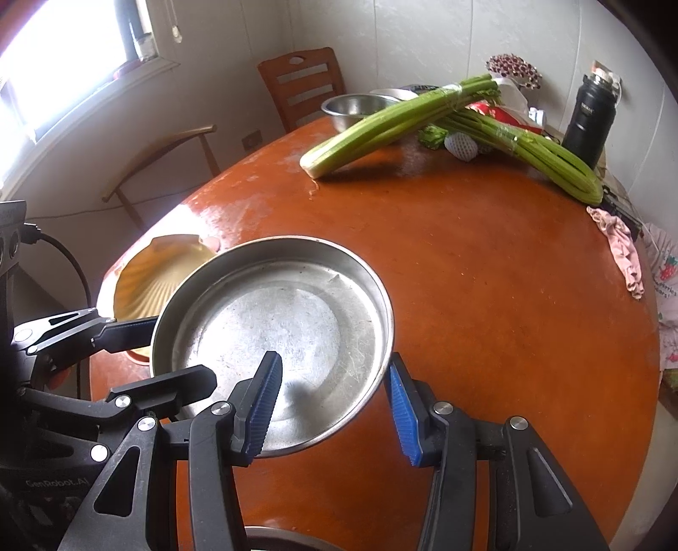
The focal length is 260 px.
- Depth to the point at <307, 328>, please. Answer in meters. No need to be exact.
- 0.15 m
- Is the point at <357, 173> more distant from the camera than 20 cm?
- yep
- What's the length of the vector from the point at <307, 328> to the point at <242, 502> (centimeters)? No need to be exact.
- 17 cm
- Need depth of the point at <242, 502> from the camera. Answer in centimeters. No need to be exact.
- 15 cm
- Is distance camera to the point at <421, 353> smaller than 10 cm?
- nope
